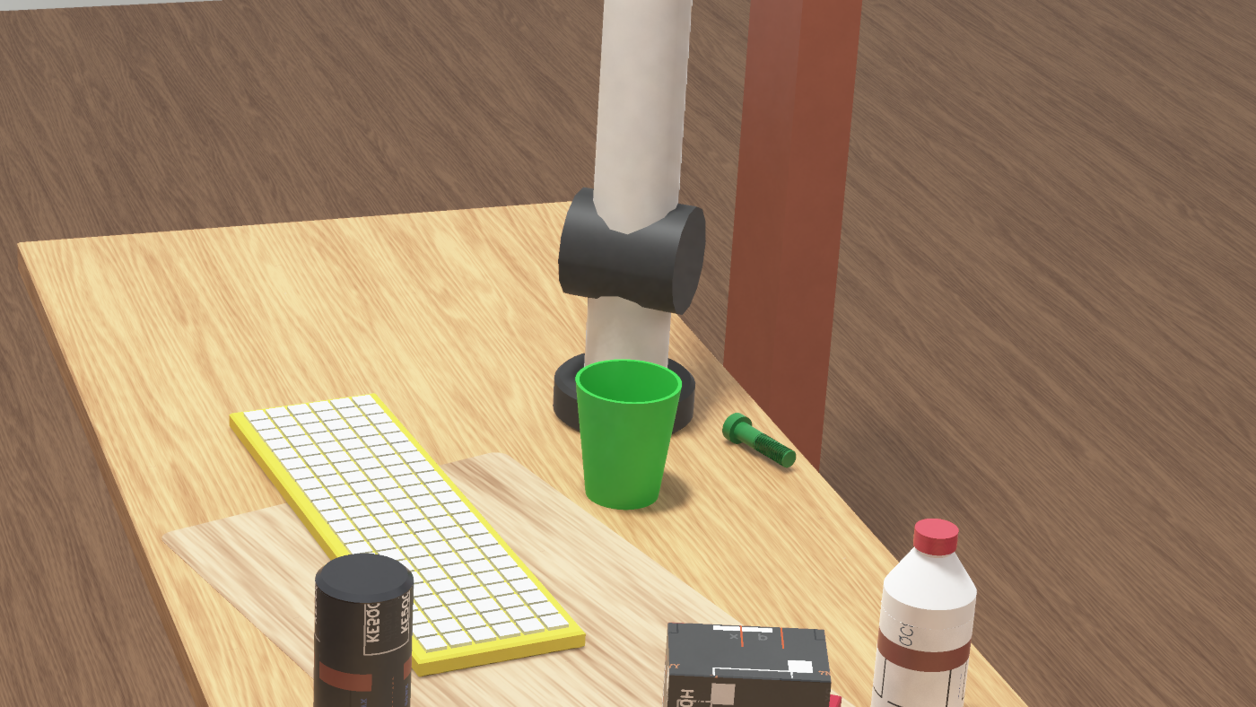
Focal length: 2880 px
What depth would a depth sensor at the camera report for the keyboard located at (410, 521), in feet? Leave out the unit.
7
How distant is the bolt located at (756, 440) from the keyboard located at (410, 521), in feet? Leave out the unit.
1
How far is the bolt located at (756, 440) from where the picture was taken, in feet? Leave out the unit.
8
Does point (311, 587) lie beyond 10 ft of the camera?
nope
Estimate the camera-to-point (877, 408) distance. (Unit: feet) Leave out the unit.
15
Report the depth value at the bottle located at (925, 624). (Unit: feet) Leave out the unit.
6
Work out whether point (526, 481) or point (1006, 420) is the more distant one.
point (1006, 420)
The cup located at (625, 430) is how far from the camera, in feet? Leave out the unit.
7
